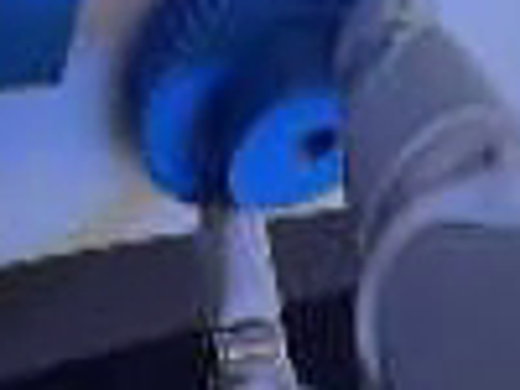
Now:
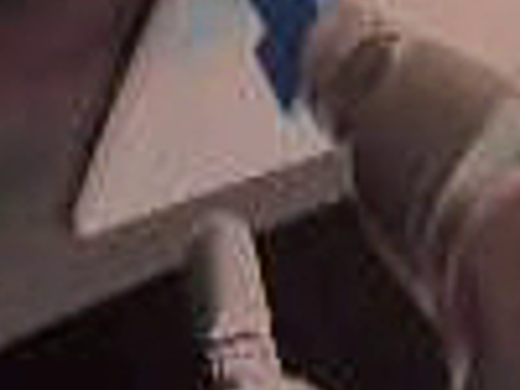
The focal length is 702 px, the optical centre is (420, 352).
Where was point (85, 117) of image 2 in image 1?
out of view
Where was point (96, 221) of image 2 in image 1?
out of view
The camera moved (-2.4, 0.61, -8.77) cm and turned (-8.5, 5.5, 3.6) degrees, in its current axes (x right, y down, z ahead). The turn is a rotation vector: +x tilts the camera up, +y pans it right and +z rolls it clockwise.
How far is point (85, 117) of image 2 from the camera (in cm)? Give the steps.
Same point in image 1: out of view, so can't triangulate
Depth by eye ≈ 15.3 cm
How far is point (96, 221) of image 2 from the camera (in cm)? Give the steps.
Same point in image 1: out of view, so can't triangulate
Depth by eye ≈ 18.7 cm
